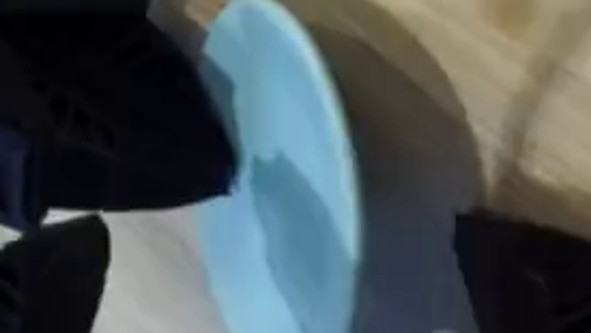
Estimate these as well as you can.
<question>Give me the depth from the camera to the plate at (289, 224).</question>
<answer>roughly 22.3 centimeters</answer>
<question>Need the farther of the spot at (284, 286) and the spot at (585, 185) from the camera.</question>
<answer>the spot at (284, 286)</answer>
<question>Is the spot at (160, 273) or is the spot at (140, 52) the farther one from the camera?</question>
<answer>the spot at (160, 273)</answer>
